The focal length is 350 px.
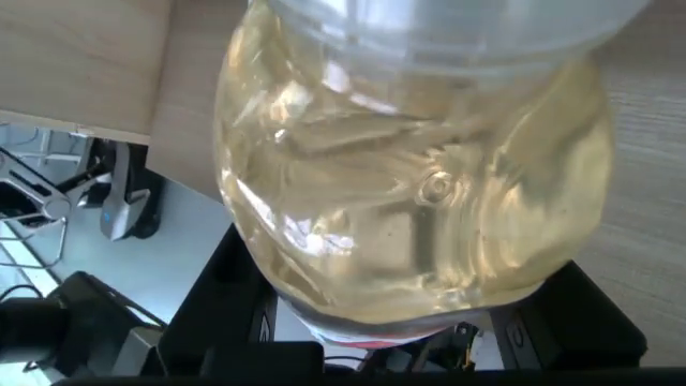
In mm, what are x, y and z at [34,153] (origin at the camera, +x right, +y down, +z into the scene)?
(-1782, -218, 2016)

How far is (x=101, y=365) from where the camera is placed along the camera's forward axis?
1.494 feet

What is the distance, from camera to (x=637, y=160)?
284 millimetres

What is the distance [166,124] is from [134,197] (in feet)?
3.853

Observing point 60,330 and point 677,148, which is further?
point 60,330

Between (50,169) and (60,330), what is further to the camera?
(50,169)

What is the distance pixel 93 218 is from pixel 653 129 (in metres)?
2.597

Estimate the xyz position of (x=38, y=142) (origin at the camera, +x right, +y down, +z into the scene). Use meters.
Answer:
(-1.803, -0.293, 2.061)

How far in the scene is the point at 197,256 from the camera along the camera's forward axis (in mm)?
1609

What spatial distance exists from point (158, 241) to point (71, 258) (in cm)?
98.6

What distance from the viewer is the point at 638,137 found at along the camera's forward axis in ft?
0.935

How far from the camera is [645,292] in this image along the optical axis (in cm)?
27.6

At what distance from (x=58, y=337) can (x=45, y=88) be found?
38.5 cm

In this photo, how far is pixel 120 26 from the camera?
0.602 metres

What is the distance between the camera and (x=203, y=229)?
63.16 inches

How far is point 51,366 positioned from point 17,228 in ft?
9.061

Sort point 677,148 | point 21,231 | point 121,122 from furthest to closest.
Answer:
point 21,231, point 121,122, point 677,148

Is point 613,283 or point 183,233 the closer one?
point 613,283

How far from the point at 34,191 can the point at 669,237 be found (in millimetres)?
1975

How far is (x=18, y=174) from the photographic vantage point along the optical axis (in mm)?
1426

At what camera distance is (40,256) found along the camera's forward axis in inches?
96.48

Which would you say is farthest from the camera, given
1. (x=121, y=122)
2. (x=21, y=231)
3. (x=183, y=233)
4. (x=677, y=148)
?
(x=21, y=231)

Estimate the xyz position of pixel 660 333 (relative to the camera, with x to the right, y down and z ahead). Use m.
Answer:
(0.248, 0.111, 0.270)
